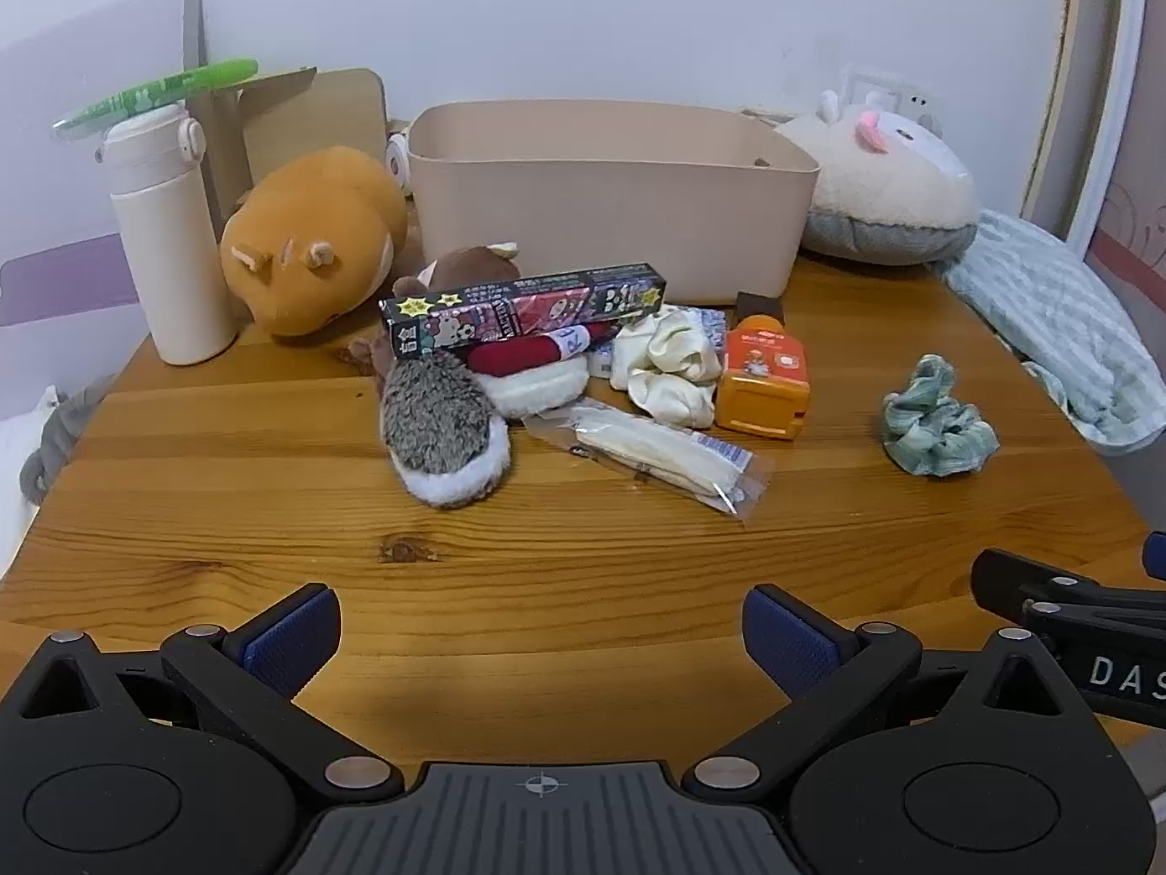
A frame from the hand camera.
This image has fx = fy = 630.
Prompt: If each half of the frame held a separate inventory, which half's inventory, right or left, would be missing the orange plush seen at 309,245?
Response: right

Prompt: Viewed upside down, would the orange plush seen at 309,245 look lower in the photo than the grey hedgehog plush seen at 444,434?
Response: yes

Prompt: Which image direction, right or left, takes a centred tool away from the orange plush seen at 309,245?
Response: right

